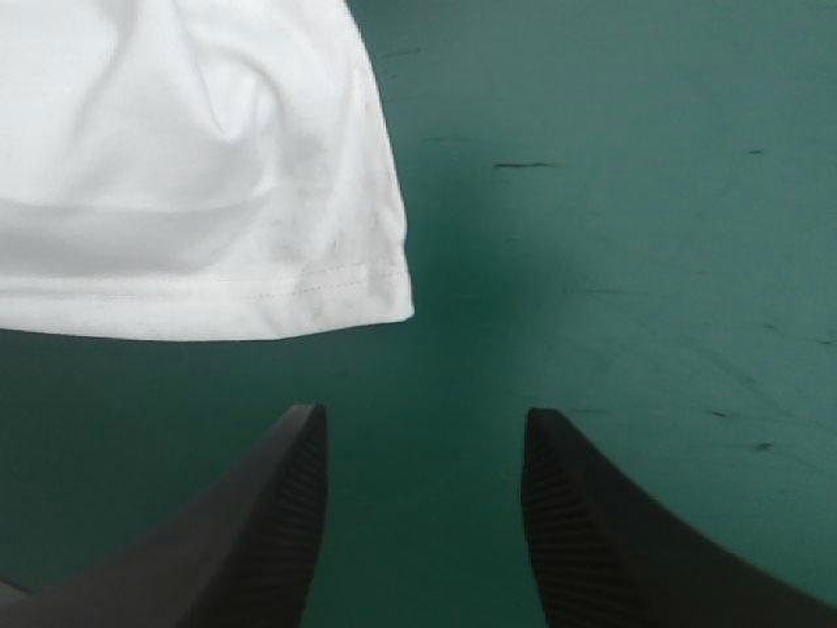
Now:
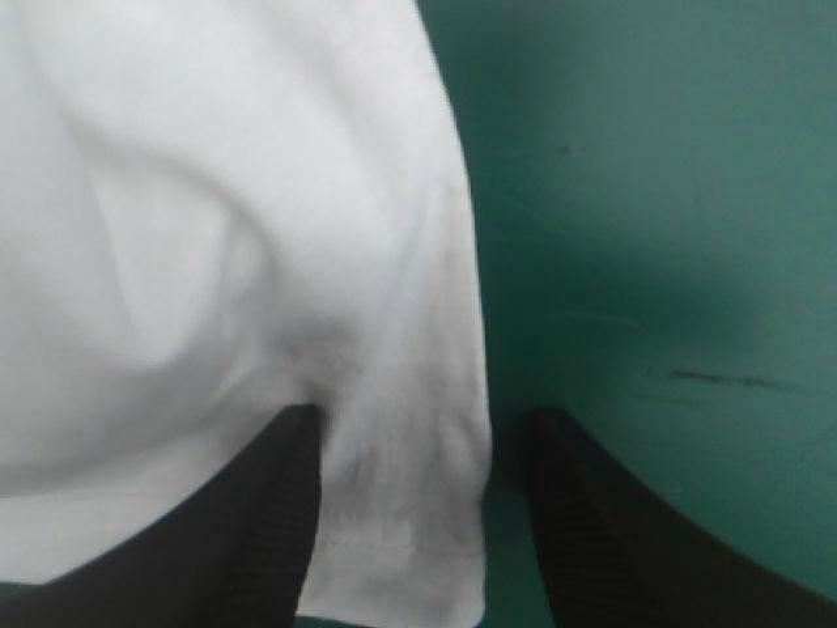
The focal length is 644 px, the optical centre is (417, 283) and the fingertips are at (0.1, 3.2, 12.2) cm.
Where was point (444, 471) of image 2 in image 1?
[380, 231]
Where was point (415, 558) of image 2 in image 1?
[369, 283]
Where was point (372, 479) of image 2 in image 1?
[342, 247]
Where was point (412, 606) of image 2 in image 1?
[371, 310]
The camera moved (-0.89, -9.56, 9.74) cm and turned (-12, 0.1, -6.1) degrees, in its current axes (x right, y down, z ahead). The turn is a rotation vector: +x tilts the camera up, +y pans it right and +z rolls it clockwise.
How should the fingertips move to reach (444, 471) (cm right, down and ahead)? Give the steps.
Match in image 1: (380, 231)
Lens distortion: small
Without the rotation = (380, 231) rotated by (12, -0.1, 6.1) degrees = (391, 87)
Parallax in y = 87 − 471 = -384 px
Pixels from centre = 87 − 283 = -196 px
Depth = (focal length × move down − pixels from centre × move ahead) ÷ parallax = (644 × (-9.56) − (-196) × 9.74) ÷ (-384) = (-6156.64 − (-1909.04)) ÷ (-384) = -4247.6 ÷ (-384) = 11.1 cm
Right of the camera = (x − centre x) × depth ÷ focal length = (444 − 417) × 11.1 ÷ 644 = 0.5 cm
Down from the camera = (y − centre y) × depth ÷ focal length = (471 − 283) × 11.1 ÷ 644 = 3.2 cm
Offset = (right, down, depth) − fingertips = (0.5, 3.2, 11.1) − (0.1, 3.2, 12.2) = (0.4, 0.0, -1.1) cm
Between the fingers? yes
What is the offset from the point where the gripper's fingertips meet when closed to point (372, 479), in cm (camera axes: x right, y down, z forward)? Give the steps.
Match in image 1: (342, 247)
Lens distortion: small
Without the rotation = (342, 247) rotated by (12, -0.1, 6.1) degrees = (350, 100)
Parallax in y = 100 − 479 = -379 px
Pixels from centre = 100 − 283 = -183 px
Depth = (focal length × move down − pixels from centre × move ahead) ÷ parallax = (644 × (-9.56) − (-183) × 9.74) ÷ (-379) = (-6156.64 − (-1782.42)) ÷ (-379) = -4374.22 ÷ (-379) = 11.5 cm
Right of the camera = (x − centre x) × depth ÷ focal length = (372 − 417) × 11.5 ÷ 644 = -0.8 cm
Down from the camera = (y − centre y) × depth ÷ focal length = (479 − 283) × 11.5 ÷ 644 = 3.5 cm
Offset = (right, down, depth) − fingertips = (-0.8, 3.5, 11.5) − (0.1, 3.2, 12.2) = (-0.9, 0.3, -0.7) cm
Between the fingers? yes
